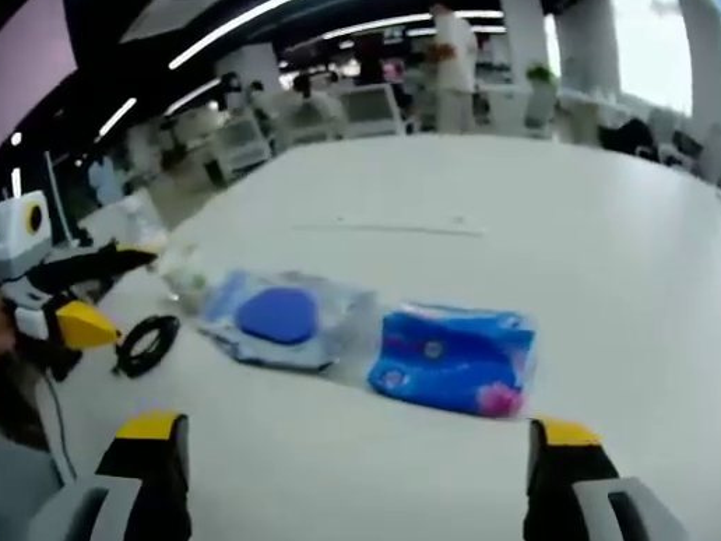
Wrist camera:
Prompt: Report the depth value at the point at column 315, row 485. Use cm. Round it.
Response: Roughly 18cm.

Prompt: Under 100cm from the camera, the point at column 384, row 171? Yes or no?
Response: Yes.

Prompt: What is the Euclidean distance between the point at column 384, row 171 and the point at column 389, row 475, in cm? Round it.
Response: Roughly 61cm.

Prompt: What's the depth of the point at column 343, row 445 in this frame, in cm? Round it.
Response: Roughly 20cm.

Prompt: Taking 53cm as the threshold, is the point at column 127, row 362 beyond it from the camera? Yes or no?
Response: No.

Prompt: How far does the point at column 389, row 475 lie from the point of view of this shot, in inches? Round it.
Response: Roughly 7in.

